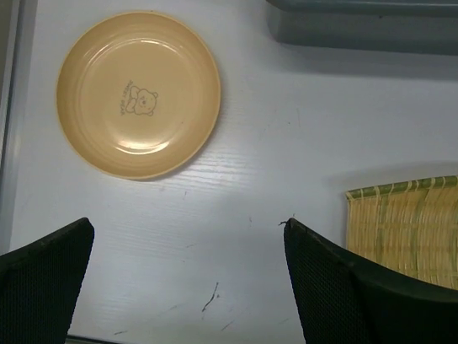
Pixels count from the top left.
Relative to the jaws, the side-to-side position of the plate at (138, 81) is 7.1 cm left.
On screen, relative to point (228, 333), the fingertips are higher.
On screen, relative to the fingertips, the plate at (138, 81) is higher.
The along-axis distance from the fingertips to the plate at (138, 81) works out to 27.3 cm.
